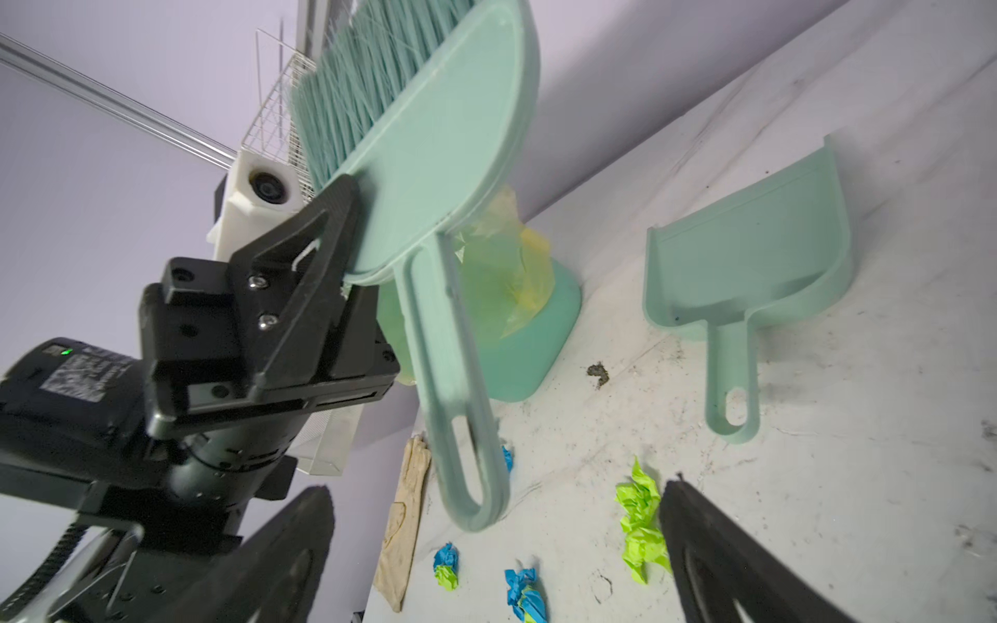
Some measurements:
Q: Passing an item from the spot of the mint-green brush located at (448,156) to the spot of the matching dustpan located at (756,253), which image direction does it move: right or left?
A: Right.
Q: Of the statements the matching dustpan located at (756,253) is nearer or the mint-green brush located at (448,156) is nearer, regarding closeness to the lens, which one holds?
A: The mint-green brush is nearer.
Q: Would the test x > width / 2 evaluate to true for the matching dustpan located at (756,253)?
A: Yes.
